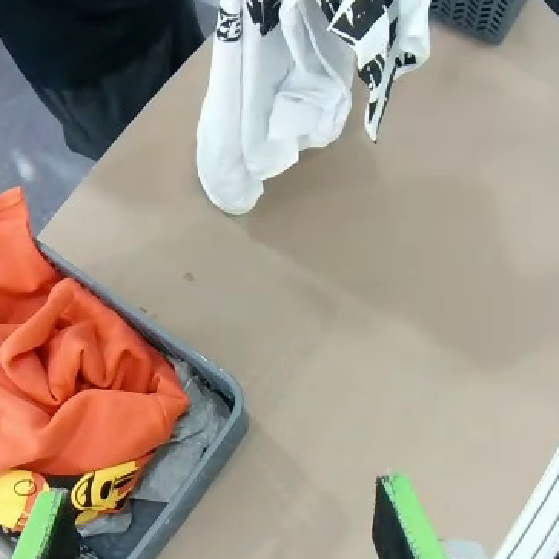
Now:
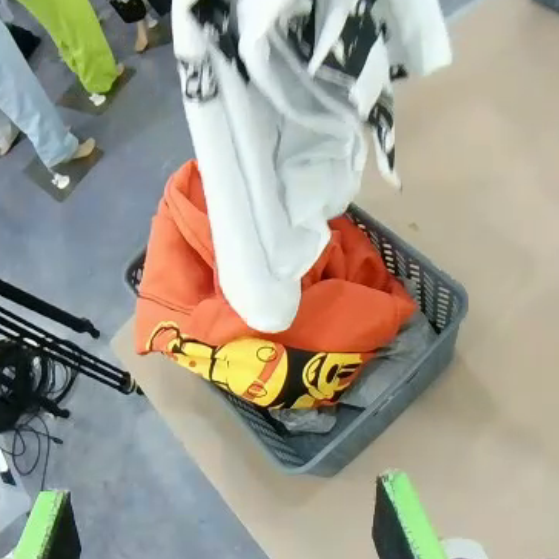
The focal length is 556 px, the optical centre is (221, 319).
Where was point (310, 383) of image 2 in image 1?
[83, 505]
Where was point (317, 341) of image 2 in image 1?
[79, 462]
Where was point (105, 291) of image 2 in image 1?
out of view
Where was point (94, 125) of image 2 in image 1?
out of view
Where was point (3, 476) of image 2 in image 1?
out of view
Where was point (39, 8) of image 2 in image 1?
out of view
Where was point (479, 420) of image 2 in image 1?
[289, 493]
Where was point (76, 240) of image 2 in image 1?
out of view
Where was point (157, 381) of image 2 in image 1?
out of view
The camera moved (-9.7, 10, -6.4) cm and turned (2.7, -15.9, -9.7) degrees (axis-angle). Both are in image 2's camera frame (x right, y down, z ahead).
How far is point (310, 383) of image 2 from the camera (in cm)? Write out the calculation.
Match in image 1: (83, 505)
Lens distortion: too large to triangulate
Depth ~ 49.6 cm
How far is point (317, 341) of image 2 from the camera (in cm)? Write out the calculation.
Match in image 1: (79, 462)
Lens distortion: too large to triangulate
Depth ~ 48.6 cm
